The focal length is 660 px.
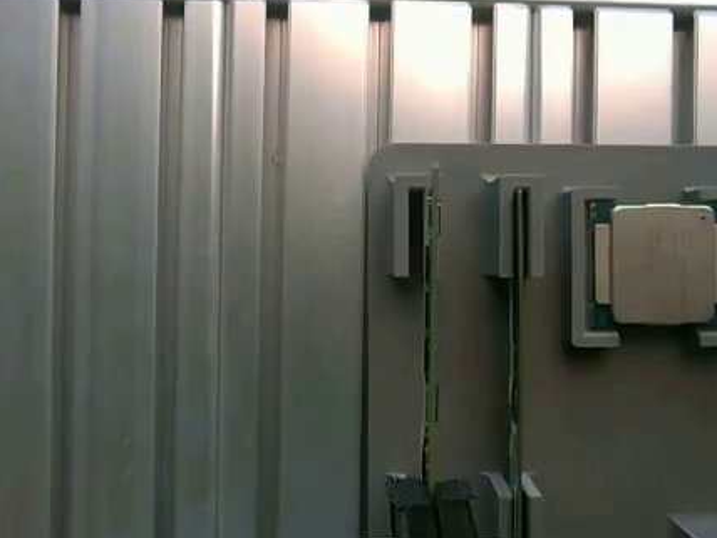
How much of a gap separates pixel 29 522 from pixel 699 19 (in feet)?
1.07

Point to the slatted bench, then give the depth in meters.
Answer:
(116, 315), 0.257 meters

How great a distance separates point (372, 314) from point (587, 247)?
0.273ft

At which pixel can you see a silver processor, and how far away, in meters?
(662, 265), 0.230 meters

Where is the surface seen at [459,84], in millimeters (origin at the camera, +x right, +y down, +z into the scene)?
(39, -72, 253)

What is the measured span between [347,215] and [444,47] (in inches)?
2.97

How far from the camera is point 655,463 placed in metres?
0.25

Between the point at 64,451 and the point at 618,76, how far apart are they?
25.9cm

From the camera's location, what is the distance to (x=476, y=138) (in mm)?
254

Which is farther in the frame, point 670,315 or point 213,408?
point 213,408

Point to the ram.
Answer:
[433, 331]

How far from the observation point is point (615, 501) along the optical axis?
24.7 cm

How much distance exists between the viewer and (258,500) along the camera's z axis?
0.26m

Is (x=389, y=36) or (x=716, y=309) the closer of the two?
(x=716, y=309)

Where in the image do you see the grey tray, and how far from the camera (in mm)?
[617,423], 246 mm

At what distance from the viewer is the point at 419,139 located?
0.25 metres

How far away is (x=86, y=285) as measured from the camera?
0.26 meters

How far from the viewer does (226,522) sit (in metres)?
0.26

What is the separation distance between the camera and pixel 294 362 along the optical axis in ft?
0.83

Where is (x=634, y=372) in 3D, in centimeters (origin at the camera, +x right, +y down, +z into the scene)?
(10.5, 3.9, 24.5)
